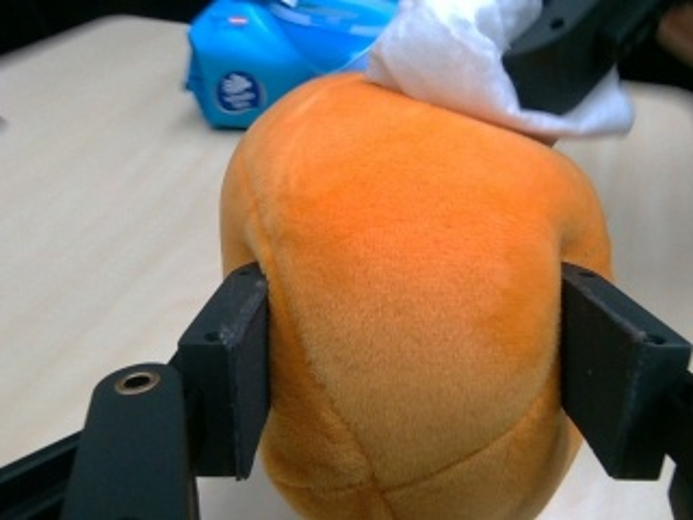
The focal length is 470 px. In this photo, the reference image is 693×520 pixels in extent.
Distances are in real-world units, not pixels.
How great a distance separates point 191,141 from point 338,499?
1.024 feet

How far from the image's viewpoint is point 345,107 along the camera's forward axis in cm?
9.0

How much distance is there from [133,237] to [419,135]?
0.746 feet

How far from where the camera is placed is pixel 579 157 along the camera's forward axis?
0.313 meters

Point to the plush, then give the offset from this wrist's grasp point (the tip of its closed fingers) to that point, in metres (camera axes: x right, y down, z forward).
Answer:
(408, 304), offset (-0.005, -0.001, -0.039)

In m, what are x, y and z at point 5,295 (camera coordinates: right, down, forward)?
(-0.170, 0.018, 0.241)

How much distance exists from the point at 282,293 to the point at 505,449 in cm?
4.5

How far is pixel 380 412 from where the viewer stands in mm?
73

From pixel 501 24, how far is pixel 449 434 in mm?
81

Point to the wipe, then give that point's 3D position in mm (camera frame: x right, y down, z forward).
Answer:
(460,53), at (23, -42, 95)

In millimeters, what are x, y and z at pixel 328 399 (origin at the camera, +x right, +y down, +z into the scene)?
(-3, 22, 76)

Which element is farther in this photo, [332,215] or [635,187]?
[635,187]

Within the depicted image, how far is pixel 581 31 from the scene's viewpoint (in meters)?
0.092

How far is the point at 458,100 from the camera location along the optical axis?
10.1 centimetres

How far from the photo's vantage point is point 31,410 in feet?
0.639

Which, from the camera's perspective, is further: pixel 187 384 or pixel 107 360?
pixel 107 360

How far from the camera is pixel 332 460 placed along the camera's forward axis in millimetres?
76

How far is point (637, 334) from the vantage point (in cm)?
6.5

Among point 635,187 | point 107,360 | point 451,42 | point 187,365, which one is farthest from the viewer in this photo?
point 635,187
